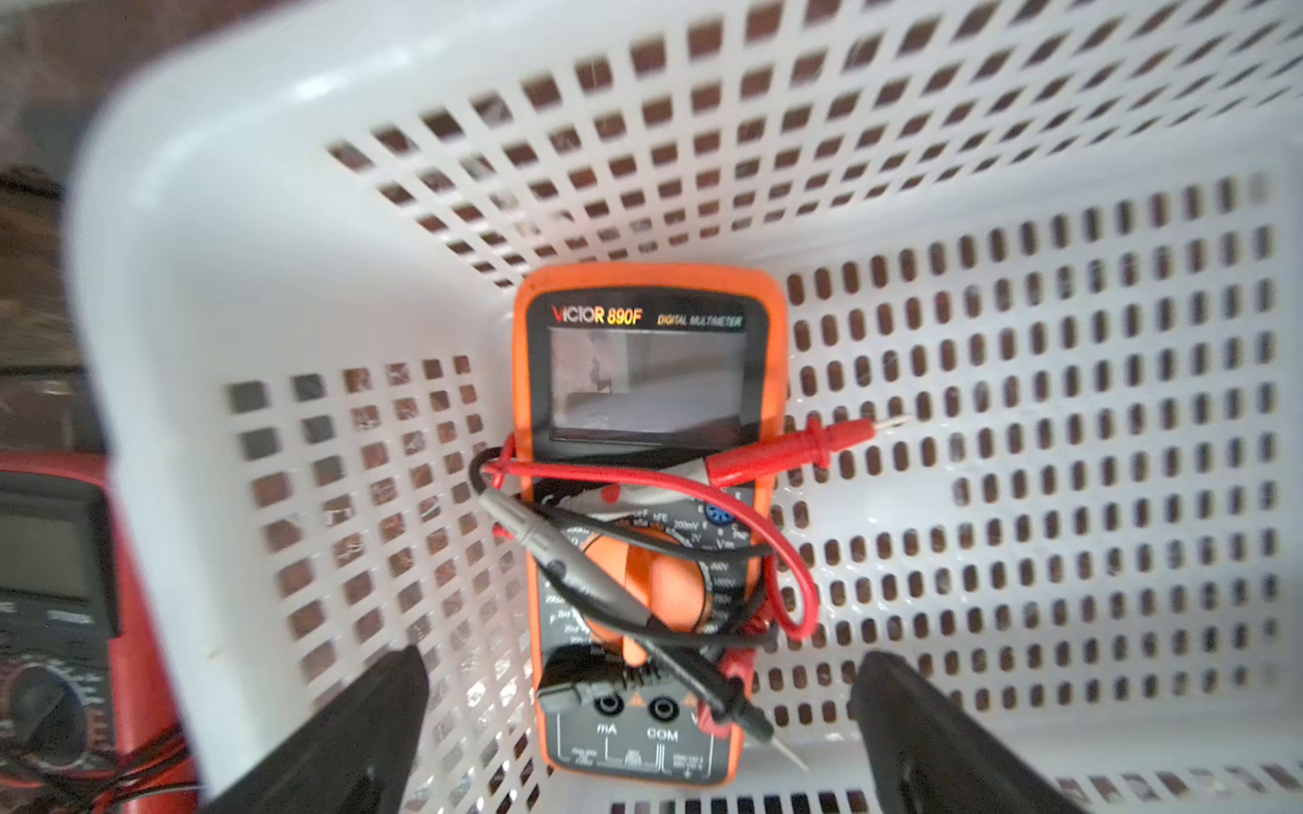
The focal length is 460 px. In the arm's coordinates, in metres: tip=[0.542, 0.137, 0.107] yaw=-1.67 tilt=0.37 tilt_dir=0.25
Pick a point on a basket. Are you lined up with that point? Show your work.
Basket: pixel (176, 353)
Spot straight below the gripper: (655, 583)
Error right in the picture ~ -0.090 m
Error up in the picture ~ 0.060 m
Picture right, in the arm's axes = (cos(yaw), sin(yaw)) = (cos(-1.67), sin(-1.67)) = (-0.099, -0.995)
Picture up, in the arm's axes = (-sin(yaw), cos(yaw)) = (0.995, -0.099)
Move = error right * picture right + error up * picture up = -0.090 * (-0.099, -0.995) + 0.060 * (0.995, -0.099) = (0.069, 0.084) m
Target = tip + move = (0.542, 0.137) + (0.069, 0.084) = (0.611, 0.221) m
Length of the move = sqrt(0.069**2 + 0.084**2) = 0.109 m
Lined up (within 0.02 m)? 0.109 >= 0.02, so no
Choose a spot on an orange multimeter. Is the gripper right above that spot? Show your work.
Orange multimeter: pixel (649, 522)
Spot straight below the gripper: (655, 583)
Error right in the picture ~ -0.001 m
Error up in the picture ~ 0.015 m
Picture right, in the arm's axes = (cos(yaw), sin(yaw)) = (cos(-1.67), sin(-1.67)) = (-0.099, -0.995)
Picture up, in the arm's axes = (-sin(yaw), cos(yaw)) = (0.995, -0.099)
Move = error right * picture right + error up * picture up = -0.001 * (-0.099, -0.995) + 0.015 * (0.995, -0.099) = (0.015, 0.000) m
Target = tip + move = (0.542, 0.137) + (0.015, 0.000) = (0.557, 0.137) m
Length of the move = sqrt(0.015**2 + 0.000**2) = 0.015 m
Lined up (within 0.02 m)? 0.015 < 0.02, so yes
